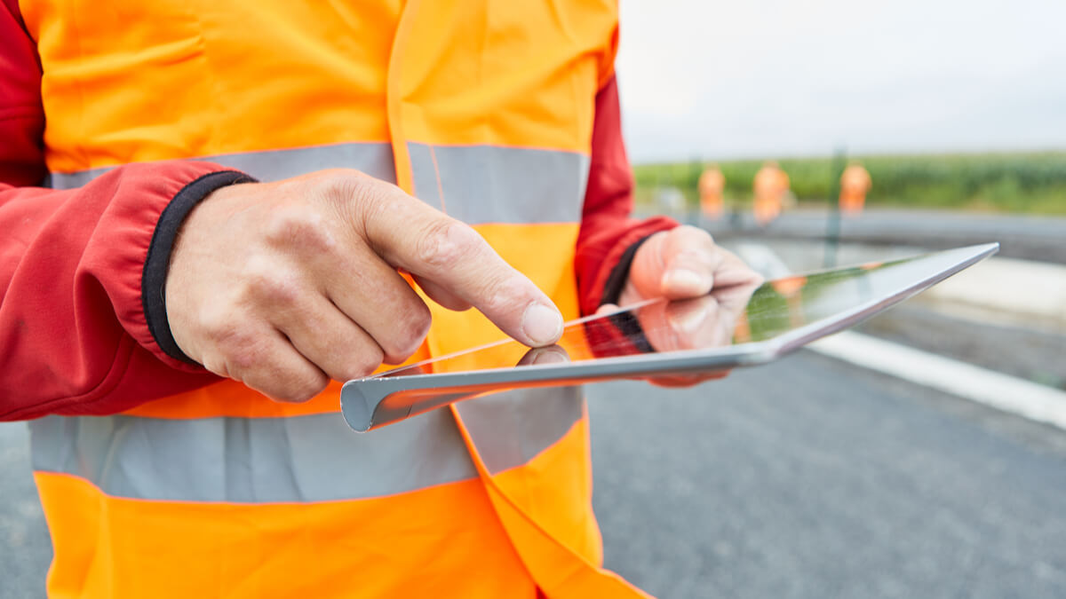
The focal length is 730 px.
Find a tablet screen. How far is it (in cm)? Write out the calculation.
Location: (709, 316)
Edges: (380, 375), (974, 252)
Size in the image = √((974 - 380)² + (375 - 252)²) = 607 px
Real size ≈ 24.9 cm
Depth = focal length × real size / size in the image = 730 × 24.9 / 607 = 29.9 cm
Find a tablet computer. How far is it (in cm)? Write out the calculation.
Location: (661, 339)
Edges: (341, 403), (997, 248)
Size in the image = √((997 - 341)² + (403 - 248)²) = 674 px
Real size ≈ 23.8 cm
Depth = focal length × real size / size in the image = 730 × 23.8 / 674 = 25.8 cm
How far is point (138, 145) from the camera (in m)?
0.342
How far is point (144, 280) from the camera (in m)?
0.273
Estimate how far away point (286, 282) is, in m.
0.258
